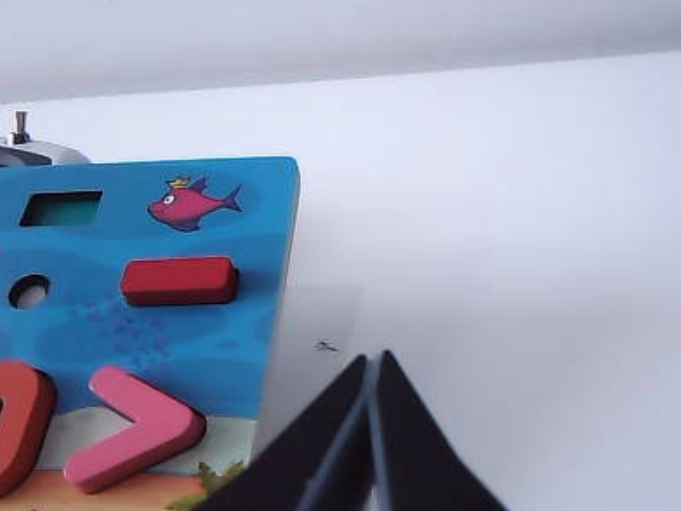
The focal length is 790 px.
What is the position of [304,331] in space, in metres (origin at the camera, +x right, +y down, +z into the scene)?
(-0.014, 0.030, 0.320)

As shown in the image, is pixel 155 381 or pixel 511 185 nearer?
pixel 155 381

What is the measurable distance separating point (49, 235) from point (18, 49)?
386mm

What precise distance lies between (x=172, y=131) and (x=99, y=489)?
336 mm

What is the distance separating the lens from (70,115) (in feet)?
1.870

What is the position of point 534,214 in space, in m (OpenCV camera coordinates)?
(0.092, -0.019, 0.368)

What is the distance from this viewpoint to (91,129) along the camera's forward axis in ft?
1.777

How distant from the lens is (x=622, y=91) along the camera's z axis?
0.473m

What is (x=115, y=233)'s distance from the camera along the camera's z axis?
26.8 centimetres

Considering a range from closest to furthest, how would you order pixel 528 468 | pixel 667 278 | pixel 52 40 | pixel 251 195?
pixel 528 468 < pixel 251 195 < pixel 667 278 < pixel 52 40

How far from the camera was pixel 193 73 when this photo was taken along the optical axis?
23.57 inches

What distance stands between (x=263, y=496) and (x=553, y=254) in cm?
27.8

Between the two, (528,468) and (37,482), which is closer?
(37,482)

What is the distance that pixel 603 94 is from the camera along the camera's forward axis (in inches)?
18.56

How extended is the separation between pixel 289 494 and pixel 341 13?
514mm

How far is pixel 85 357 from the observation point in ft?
0.793

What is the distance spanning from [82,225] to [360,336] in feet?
0.357

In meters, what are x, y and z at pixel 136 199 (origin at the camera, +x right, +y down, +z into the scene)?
(-0.069, -0.019, 0.276)

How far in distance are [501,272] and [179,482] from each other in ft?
0.559

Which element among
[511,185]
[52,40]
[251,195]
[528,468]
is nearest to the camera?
[528,468]

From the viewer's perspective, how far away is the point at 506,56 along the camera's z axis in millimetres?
560

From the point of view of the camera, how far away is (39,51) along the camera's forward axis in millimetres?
602
